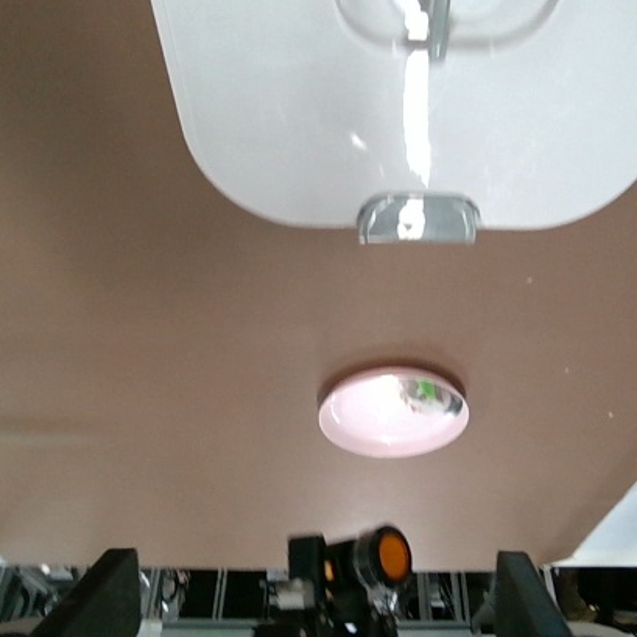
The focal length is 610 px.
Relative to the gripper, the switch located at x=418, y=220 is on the right.
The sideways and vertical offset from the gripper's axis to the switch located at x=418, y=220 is 4.3 centimetres right and 11.9 centimetres up.
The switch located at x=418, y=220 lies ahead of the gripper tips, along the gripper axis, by 16.5 centimetres.
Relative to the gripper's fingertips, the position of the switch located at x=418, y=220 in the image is higher.
